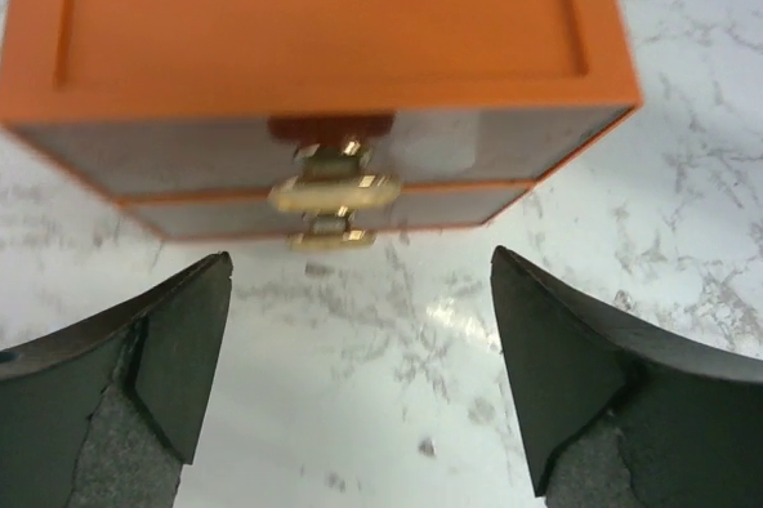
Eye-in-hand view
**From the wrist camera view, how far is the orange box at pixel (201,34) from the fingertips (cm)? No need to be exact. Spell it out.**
eight centimetres

